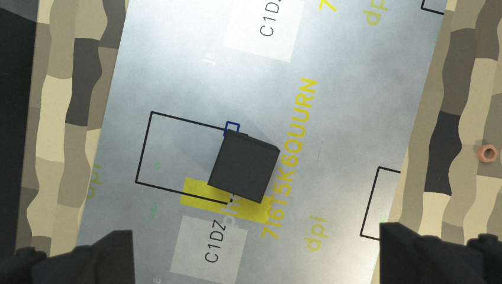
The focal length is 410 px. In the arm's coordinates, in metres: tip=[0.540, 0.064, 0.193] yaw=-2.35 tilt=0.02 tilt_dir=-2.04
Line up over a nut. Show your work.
Nut: at (491, 155)
Where the gripper would land: (249, 177)
Gap right in the image ≈ 0.198 m
Gap up in the image ≈ 0.004 m
Image right, in the arm's axes = (cos(yaw), sin(yaw)) = (cos(-2.35), sin(-2.35)) = (-0.703, -0.711)
Image up, in the arm's axes = (-sin(yaw), cos(yaw)) = (0.711, -0.703)
Move = gap right * image right + gap up * image up = 0.198 * (-0.703, -0.711) + 0.004 * (0.711, -0.703) = (-0.136, -0.144) m
New position = tip + move = (0.540, 0.064) + (-0.136, -0.144) = (0.404, -0.080) m
Length of the move = sqrt((-0.136)^2 + (-0.144)^2) = 0.198 m
Lined up to begin with (within 0.02 m)? 0.198 >= 0.02, so no
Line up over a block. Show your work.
Block: at (244, 165)
Where the gripper would land: (249, 177)
Gap right in the image ≈ -0.003 m
Gap up in the image ≈ 0.009 m
Image right, in the arm's axes = (cos(yaw), sin(yaw)) = (cos(-2.35), sin(-2.35)) = (-0.703, -0.711)
Image up, in the arm's axes = (-sin(yaw), cos(yaw)) = (0.711, -0.703)
Move = gap right * image right + gap up * image up = -0.003 * (-0.703, -0.711) + 0.009 * (0.711, -0.703) = (0.009, -0.004) m
New position = tip + move = (0.540, 0.064) + (0.009, -0.004) = (0.549, 0.060) m
Length of the move = sqrt(0.009^2 + (-0.004)^2) = 0.010 m
Lined up to begin with (within 0.02 m)? 0.010 < 0.02, so yes
